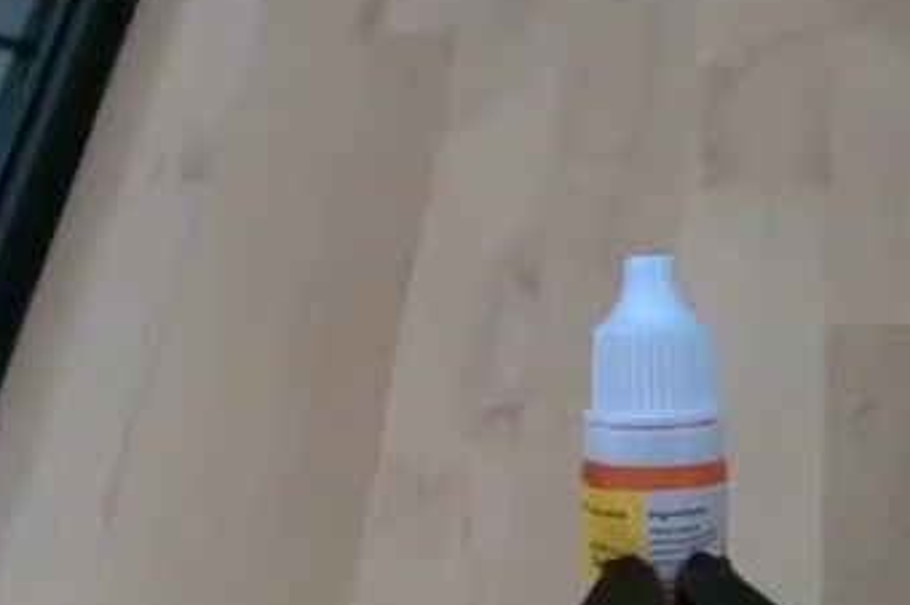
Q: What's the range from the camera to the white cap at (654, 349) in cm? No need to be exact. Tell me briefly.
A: Close to 11cm.
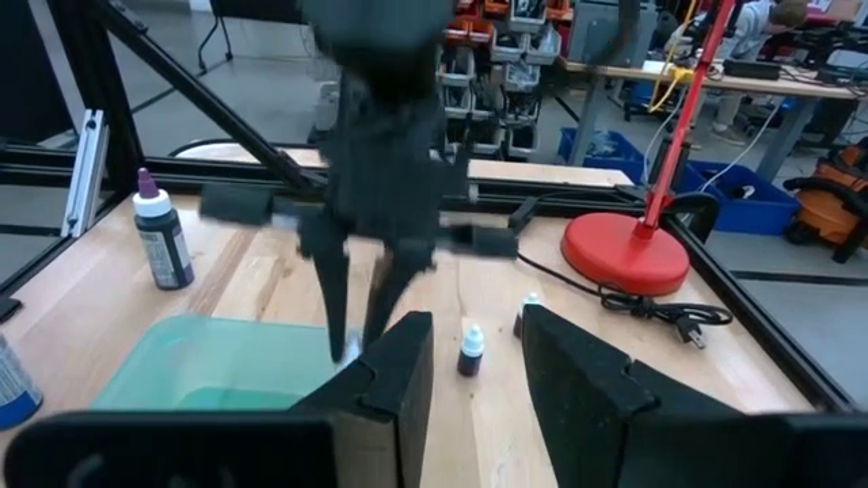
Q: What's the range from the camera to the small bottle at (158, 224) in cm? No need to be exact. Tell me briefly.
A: Close to 38cm.
